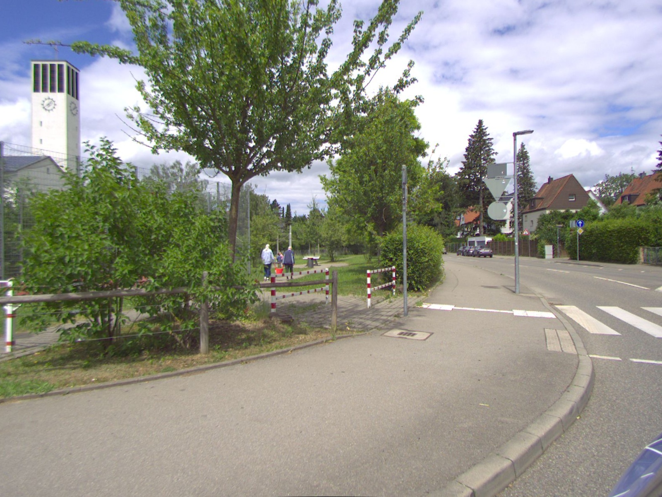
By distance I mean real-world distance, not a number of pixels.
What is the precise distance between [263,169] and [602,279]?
53.6ft

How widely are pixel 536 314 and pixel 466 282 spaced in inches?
271

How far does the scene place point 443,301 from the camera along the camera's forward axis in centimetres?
1133

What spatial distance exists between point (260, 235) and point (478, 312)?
26758 millimetres

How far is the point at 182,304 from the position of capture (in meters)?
4.94

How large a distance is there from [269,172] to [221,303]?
4.31 metres

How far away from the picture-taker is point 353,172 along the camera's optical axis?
15006mm

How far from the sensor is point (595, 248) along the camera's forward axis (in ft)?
113

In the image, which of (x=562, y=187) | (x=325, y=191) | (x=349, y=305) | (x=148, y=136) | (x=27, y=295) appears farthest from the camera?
(x=562, y=187)

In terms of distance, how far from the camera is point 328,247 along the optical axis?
1759 inches

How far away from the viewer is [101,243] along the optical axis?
467cm

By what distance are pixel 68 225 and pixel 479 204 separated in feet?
269

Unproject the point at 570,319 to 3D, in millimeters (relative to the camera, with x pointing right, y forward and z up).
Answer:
(5134, 8840, -1452)

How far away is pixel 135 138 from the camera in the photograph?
22.4 ft

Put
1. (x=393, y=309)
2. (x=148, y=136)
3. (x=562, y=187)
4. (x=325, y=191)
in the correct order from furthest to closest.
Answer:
(x=562, y=187) → (x=325, y=191) → (x=393, y=309) → (x=148, y=136)

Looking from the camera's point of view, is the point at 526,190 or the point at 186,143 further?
the point at 526,190

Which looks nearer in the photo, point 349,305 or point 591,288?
point 349,305

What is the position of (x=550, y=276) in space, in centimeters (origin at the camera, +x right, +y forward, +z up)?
(1045, 1963, -128)

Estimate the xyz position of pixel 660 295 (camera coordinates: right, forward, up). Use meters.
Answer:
(9.75, 12.22, -1.35)

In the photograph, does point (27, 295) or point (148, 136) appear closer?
point (27, 295)

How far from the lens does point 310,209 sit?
51880mm

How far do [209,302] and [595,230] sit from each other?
37.3 metres

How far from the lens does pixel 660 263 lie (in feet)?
88.3
